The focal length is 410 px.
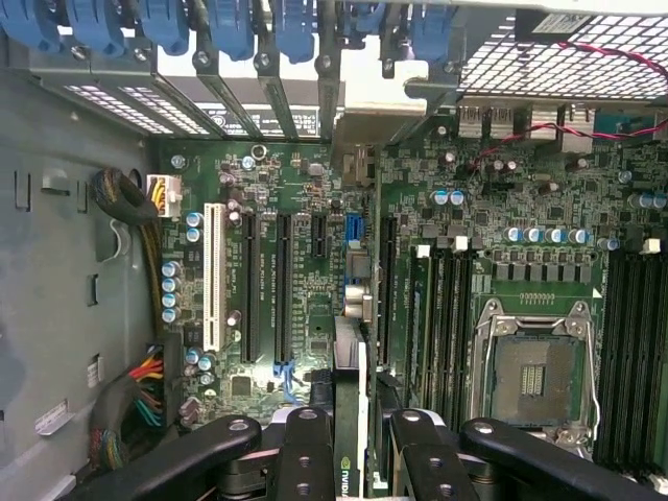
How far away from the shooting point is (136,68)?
135mm

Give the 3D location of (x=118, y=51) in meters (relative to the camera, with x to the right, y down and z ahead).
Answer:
(-0.068, -0.065, 0.129)

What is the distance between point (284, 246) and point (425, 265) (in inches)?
3.35

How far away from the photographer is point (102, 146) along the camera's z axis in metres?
0.192

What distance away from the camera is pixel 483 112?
231mm

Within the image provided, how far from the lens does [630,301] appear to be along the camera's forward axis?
0.826ft

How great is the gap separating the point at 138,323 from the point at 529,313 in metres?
0.234

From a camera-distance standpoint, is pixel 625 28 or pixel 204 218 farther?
pixel 204 218

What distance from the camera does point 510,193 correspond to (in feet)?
0.815

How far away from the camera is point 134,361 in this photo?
228mm

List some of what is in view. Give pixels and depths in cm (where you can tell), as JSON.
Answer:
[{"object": "motherboard", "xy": [314, 209], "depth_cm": 24.7}, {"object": "square metal-framed processor socket", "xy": [533, 366], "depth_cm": 25.6}, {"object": "gpu", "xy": [351, 418]}]

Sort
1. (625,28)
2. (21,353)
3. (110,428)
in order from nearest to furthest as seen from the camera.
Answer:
(625,28), (21,353), (110,428)

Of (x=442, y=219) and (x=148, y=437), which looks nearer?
(x=148, y=437)

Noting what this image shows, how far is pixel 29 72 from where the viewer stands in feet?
0.447

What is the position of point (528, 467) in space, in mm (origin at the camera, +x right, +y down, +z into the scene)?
(40, 44, 84)

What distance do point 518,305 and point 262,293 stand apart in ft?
0.517

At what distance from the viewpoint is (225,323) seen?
0.248 metres

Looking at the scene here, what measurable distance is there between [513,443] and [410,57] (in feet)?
0.378
